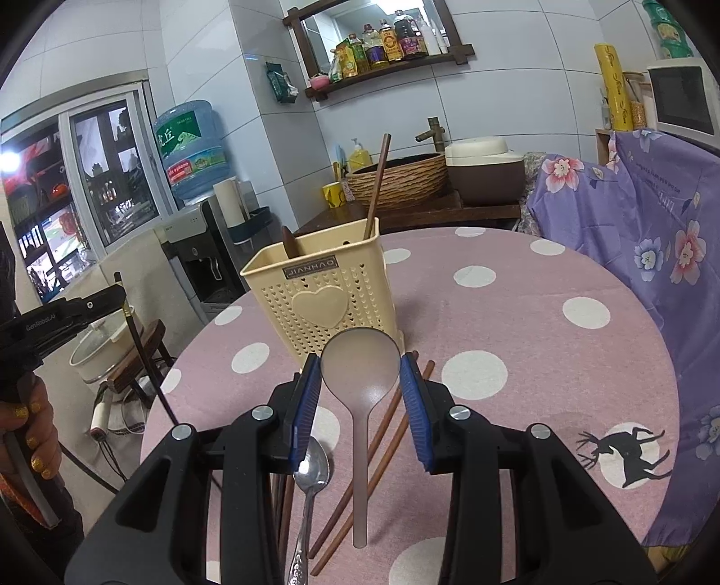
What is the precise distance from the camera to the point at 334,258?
0.797ft

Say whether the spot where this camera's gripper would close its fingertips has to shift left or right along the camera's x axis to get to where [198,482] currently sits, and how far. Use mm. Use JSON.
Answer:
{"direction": "left", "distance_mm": 45}

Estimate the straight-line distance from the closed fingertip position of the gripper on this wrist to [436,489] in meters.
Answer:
0.142

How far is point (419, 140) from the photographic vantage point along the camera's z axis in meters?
0.943

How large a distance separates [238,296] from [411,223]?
0.690 m

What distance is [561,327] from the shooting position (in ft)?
0.879

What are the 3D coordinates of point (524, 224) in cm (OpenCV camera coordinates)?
(46.4, -18.8, 67.2)

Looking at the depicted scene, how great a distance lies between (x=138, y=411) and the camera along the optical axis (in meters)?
0.481

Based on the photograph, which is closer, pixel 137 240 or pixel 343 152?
pixel 137 240

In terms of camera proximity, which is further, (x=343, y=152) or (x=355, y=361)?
(x=343, y=152)

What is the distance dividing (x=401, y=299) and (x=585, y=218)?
1.900ft

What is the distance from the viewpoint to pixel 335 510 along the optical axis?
175 millimetres

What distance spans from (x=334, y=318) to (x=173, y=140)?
3.233 ft

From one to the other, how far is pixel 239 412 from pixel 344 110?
4.160 feet

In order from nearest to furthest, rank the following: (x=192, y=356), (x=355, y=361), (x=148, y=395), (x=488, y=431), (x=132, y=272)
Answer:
1. (x=488, y=431)
2. (x=355, y=361)
3. (x=192, y=356)
4. (x=148, y=395)
5. (x=132, y=272)

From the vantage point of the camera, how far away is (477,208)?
2.329 feet

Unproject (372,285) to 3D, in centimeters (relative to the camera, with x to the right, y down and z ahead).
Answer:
(1.1, -0.5, 25.7)

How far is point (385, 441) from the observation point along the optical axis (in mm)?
228

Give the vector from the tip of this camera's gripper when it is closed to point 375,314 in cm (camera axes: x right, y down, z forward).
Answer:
(1.4, -1.2, 14.7)

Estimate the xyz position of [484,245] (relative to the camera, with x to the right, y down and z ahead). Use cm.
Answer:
(24.4, -8.9, 50.2)

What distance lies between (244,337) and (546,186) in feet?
2.711

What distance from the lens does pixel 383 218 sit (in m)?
0.840

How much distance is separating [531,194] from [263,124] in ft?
3.076

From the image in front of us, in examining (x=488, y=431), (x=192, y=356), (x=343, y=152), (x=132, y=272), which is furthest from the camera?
(x=343, y=152)

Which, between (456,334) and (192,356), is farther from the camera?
(192,356)

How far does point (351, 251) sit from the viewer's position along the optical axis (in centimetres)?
23.9

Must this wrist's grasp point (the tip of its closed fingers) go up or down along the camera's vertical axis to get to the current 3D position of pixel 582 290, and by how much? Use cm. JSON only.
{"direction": "up", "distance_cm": 3.7}
